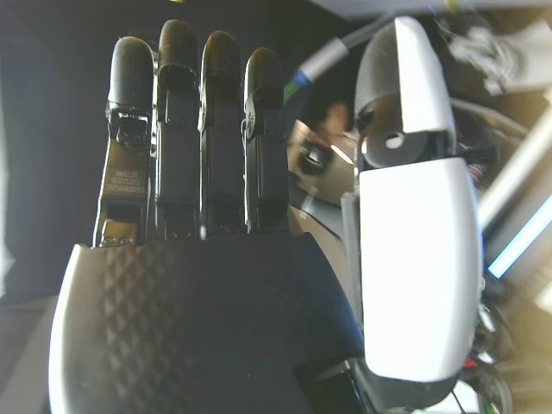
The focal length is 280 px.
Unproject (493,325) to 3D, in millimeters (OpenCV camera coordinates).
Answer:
(269, 128, 328)

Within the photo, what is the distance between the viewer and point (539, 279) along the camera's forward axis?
0.384 m

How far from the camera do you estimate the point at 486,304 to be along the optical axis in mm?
342

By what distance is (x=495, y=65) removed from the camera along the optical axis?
845mm

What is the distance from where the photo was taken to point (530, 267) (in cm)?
39.5

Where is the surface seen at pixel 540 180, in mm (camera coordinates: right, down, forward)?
(404, -65, 400)

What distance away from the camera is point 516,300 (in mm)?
398

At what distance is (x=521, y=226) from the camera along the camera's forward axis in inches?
16.31

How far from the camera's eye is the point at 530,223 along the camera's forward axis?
0.405m

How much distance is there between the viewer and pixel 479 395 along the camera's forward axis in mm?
368

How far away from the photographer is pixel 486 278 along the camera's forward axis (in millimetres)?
424
